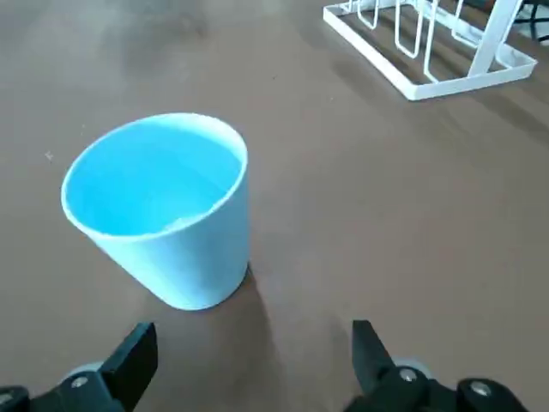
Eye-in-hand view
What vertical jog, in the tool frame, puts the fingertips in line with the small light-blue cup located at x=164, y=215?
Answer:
The TCP, moving up or down in the end effector's frame to center on the small light-blue cup located at x=164, y=215, needs to go 4.5 cm up.
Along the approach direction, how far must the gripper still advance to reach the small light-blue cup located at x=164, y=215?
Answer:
Ignoring sideways offset, the small light-blue cup located at x=164, y=215 is ahead of the fingertips along the approach axis by 4.6 cm.
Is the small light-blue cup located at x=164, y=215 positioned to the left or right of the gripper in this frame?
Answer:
In this image, the small light-blue cup located at x=164, y=215 sits on the gripper's left.
